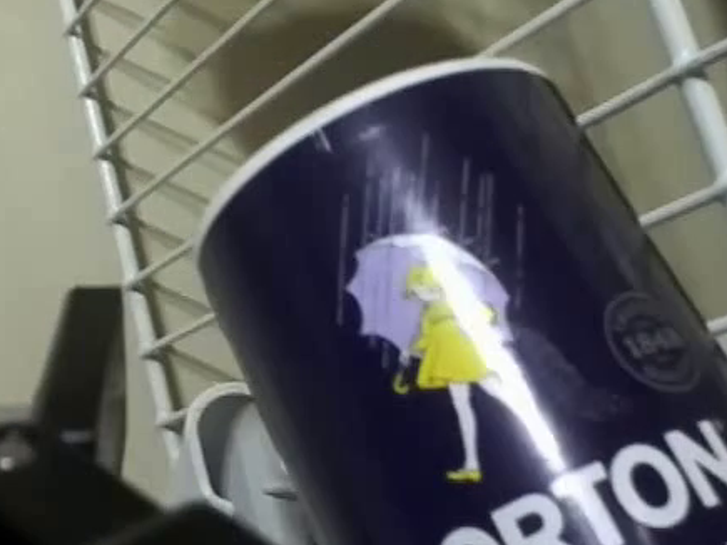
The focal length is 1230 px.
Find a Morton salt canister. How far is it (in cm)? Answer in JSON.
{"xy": [520, 428], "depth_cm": 19.1}
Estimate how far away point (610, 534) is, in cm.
18.1
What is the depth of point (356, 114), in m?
0.219
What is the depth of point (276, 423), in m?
0.228
